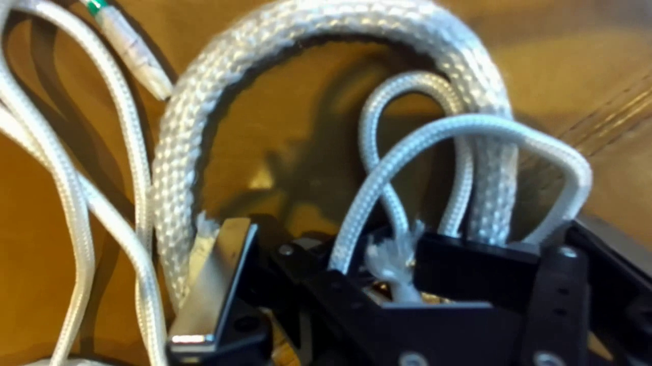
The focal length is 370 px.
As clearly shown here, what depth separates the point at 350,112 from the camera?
0.14 meters

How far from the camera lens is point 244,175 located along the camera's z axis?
5.60 inches

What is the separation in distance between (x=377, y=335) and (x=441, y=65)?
89 millimetres

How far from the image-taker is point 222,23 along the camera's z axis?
130 mm

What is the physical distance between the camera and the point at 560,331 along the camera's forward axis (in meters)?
0.07

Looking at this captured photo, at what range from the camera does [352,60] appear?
13.0 cm

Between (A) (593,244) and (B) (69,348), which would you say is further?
(B) (69,348)

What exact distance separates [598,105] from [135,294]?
0.622 ft

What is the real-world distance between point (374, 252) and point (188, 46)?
9.9cm

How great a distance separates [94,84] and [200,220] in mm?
64

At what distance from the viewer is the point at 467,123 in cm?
11.6

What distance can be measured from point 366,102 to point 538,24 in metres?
0.06

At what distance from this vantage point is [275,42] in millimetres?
123

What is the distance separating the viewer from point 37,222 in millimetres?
151

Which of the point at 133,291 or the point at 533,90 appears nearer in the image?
the point at 533,90

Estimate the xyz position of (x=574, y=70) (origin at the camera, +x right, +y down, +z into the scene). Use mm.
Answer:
(84, -38, 126)

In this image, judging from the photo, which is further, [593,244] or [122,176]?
[122,176]

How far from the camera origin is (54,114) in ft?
0.46

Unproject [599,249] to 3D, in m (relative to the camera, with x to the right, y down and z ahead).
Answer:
(0.081, 0.019, 0.110)

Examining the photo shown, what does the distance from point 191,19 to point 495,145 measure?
0.369 ft

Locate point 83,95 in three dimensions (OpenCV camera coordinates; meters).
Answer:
(-0.090, -0.033, 0.139)
